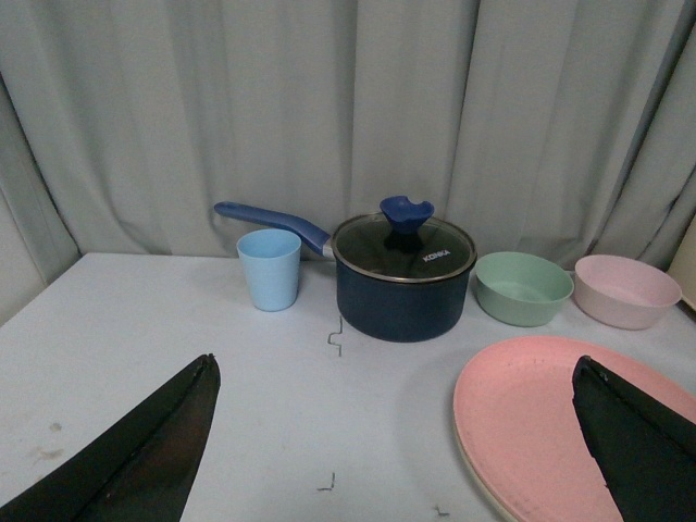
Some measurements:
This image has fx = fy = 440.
does the spot at pixel (588, 272) sit further than 30 cm away from the lens
Answer: yes
From the camera, how far is the spot at pixel (3, 326) in cm?
Answer: 51.3 cm
What's the camera's distance to the spot at pixel (535, 378) in cm?
Answer: 43.8 cm
What's the camera's distance to the spot at pixel (203, 394) in cm?
Answer: 9.1 cm
what is distance of the spot at pixel (236, 27) to the camera
In cm, please.
Answer: 45.6 cm
Quick one: the spot at pixel (679, 427) or the spot at pixel (665, 125), which is farther out from the camera?
Answer: the spot at pixel (665, 125)
